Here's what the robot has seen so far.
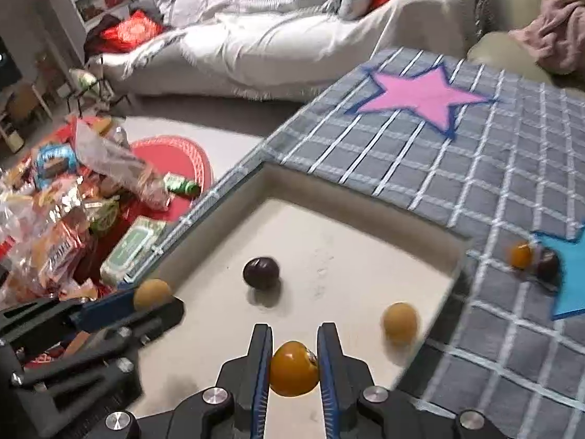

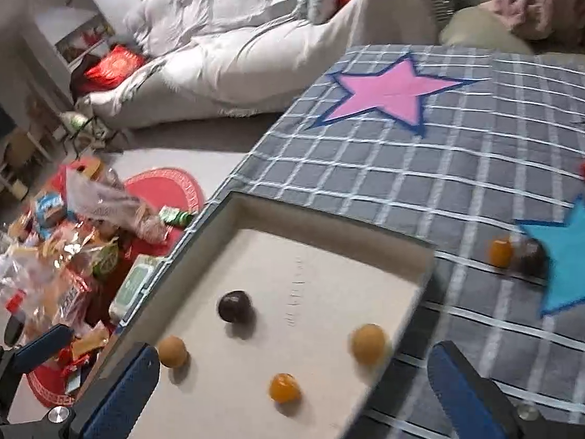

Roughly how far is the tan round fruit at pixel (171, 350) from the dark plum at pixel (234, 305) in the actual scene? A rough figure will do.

0.07 m

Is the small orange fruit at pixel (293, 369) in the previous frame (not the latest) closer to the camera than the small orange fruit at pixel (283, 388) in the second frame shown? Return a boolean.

true

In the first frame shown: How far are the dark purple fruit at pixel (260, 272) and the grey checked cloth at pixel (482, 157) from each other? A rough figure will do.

0.26 m

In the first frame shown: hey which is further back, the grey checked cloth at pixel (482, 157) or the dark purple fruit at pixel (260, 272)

the grey checked cloth

